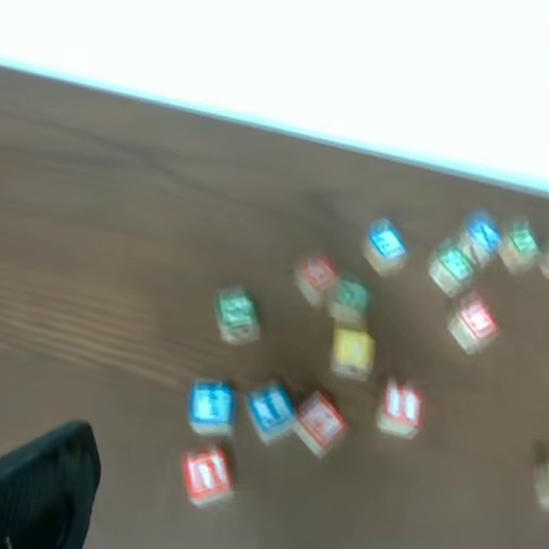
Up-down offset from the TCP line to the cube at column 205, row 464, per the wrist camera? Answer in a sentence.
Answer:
It's 223mm down.
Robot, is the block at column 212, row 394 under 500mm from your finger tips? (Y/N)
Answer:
Y
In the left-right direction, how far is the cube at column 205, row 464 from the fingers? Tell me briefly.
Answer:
Around 99mm left.
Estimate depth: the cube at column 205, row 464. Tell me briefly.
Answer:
377mm, roughly.
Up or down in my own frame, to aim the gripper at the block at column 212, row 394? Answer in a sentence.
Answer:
You'd move down.
